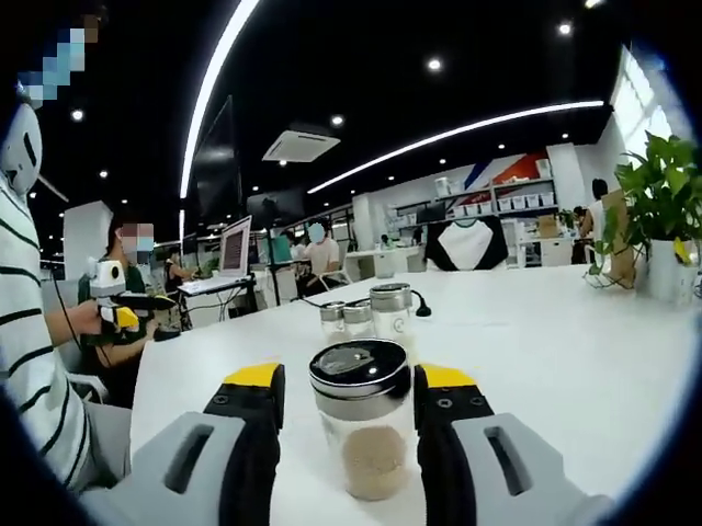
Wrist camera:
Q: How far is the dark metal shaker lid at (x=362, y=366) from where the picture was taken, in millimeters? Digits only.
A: 104
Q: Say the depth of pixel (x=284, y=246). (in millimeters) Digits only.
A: 2039
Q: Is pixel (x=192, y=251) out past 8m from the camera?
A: nope
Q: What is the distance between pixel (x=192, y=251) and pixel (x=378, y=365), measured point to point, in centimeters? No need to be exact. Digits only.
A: 464
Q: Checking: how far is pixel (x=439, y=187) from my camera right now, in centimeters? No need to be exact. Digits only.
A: 489
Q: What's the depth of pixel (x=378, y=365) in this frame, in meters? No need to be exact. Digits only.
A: 0.10
